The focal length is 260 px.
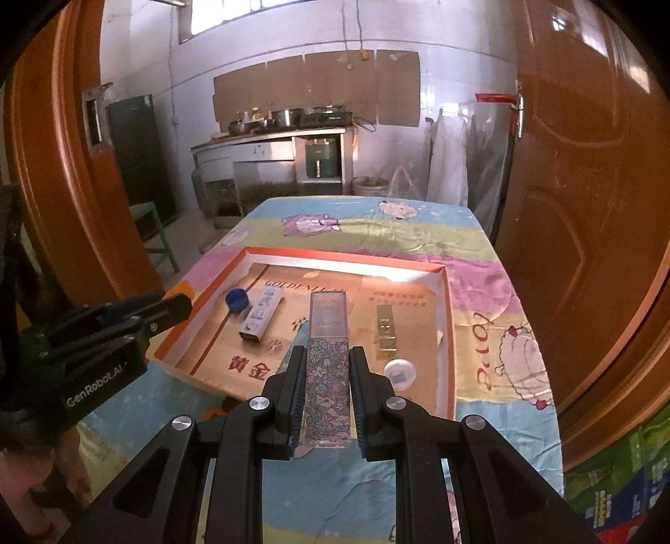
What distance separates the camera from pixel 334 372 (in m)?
0.107

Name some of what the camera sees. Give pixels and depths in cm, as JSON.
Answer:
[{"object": "floral rectangular bottle", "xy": [328, 368], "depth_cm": 10.9}, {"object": "white cap", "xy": [399, 373], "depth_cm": 22.4}]

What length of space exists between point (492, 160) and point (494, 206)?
380mm

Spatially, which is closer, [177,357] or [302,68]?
[177,357]

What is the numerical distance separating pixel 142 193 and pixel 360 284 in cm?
269.3

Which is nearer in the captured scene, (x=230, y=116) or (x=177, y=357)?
(x=177, y=357)

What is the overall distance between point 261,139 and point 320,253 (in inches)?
61.30

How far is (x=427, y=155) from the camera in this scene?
5.777 feet

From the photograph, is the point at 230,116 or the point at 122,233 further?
the point at 230,116

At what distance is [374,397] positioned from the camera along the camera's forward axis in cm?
7.8

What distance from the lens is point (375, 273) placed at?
13.78 inches

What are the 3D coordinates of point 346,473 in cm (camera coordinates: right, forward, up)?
(1.3, 16.6, -14.8)

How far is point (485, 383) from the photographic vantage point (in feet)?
0.705

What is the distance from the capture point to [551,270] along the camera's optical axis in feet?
1.713

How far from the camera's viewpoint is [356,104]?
1640mm

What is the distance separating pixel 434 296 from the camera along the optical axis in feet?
1.022

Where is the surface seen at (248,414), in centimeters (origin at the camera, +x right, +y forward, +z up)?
(-2.5, 6.9, -3.9)

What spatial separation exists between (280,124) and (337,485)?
1880 mm
